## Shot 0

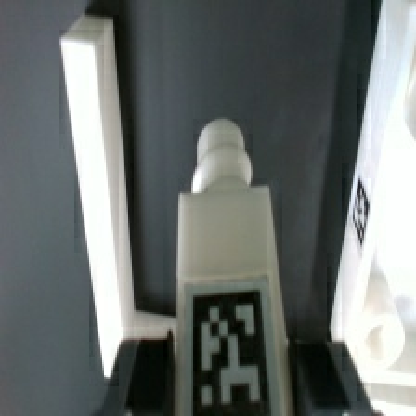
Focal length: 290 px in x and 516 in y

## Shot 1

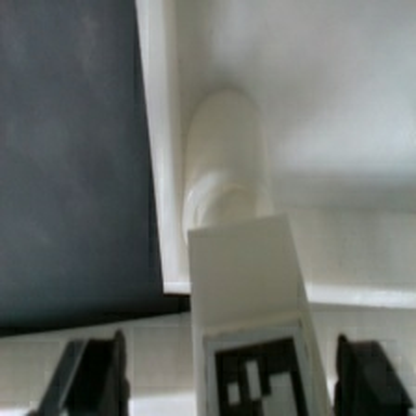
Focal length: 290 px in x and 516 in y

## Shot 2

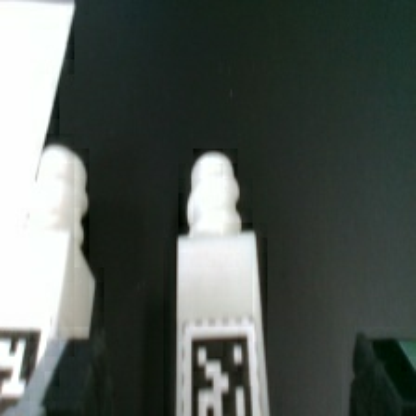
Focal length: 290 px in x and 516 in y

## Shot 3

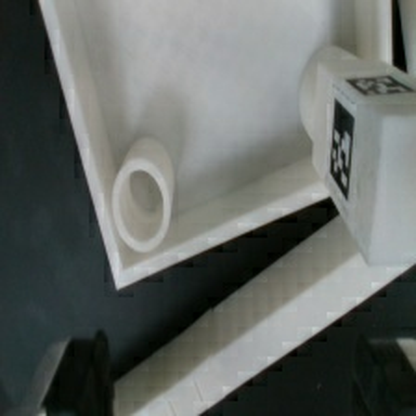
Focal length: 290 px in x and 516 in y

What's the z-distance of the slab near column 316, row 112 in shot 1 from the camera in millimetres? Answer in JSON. {"estimate_mm": 118}
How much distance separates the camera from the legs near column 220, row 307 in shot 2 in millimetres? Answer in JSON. {"estimate_mm": 104}
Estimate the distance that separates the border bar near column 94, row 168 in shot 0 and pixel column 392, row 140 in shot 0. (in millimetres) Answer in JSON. {"estimate_mm": 190}
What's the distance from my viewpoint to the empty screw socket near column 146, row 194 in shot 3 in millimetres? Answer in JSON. {"estimate_mm": 193}
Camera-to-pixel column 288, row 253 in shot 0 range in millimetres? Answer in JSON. {"estimate_mm": 241}
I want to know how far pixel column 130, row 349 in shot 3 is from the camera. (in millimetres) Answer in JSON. {"estimate_mm": 228}
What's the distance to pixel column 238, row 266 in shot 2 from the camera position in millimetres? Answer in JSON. {"estimate_mm": 108}
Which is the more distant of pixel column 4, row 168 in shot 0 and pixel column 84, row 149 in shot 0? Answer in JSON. {"estimate": "pixel column 4, row 168 in shot 0"}
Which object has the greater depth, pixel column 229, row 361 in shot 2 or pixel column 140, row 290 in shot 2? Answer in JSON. {"estimate": "pixel column 140, row 290 in shot 2"}
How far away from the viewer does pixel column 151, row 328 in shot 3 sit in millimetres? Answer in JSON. {"estimate_mm": 224}
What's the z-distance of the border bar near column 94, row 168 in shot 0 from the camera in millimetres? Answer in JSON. {"estimate_mm": 203}
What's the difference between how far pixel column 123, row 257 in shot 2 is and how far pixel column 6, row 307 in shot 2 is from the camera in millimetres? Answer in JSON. {"estimate_mm": 37}
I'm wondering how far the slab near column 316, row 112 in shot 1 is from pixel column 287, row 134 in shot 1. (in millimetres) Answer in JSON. {"estimate_mm": 12}
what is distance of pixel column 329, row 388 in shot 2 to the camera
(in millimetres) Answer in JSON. {"estimate_mm": 126}
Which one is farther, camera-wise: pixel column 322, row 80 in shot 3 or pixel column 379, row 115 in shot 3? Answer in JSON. {"estimate": "pixel column 322, row 80 in shot 3"}
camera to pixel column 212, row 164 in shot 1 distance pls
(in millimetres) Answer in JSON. {"estimate_mm": 101}
